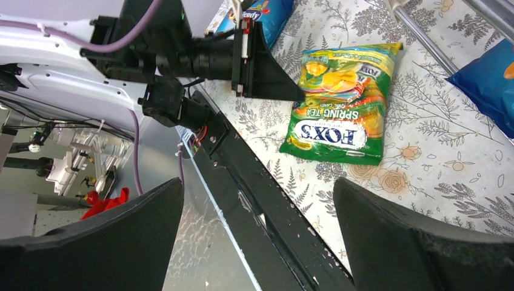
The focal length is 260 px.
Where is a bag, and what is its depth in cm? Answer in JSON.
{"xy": [336, 125], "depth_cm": 34.0}
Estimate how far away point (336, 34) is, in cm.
42.3
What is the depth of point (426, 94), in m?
0.307
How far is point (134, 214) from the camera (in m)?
0.091
